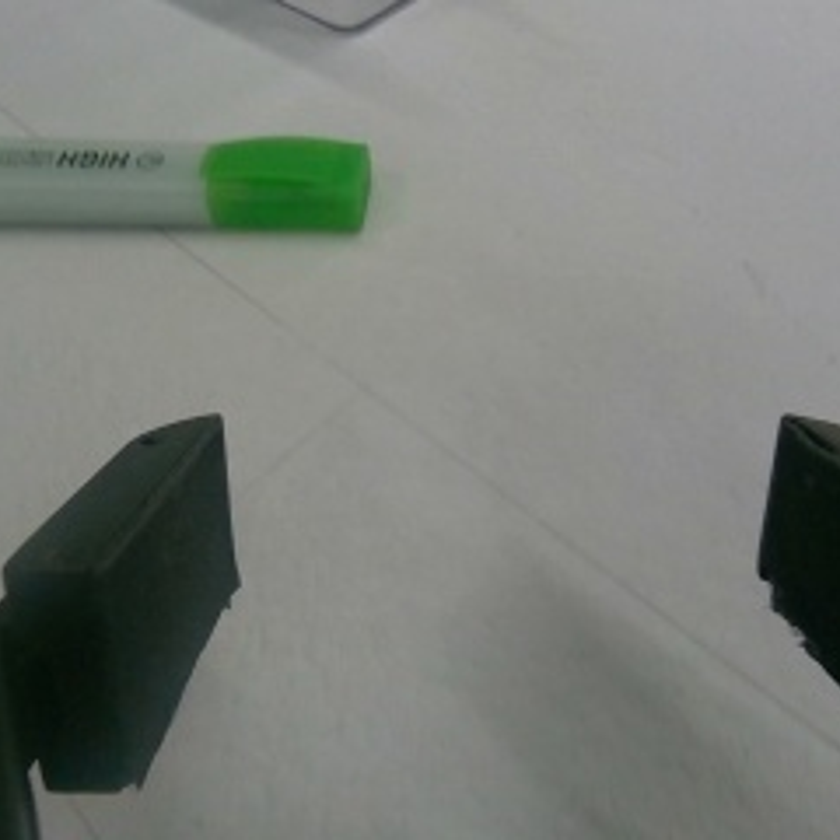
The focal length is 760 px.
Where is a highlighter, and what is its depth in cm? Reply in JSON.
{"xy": [148, 187], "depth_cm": 19.4}
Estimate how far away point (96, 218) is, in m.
0.20
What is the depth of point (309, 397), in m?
0.17
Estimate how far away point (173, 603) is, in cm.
7.9
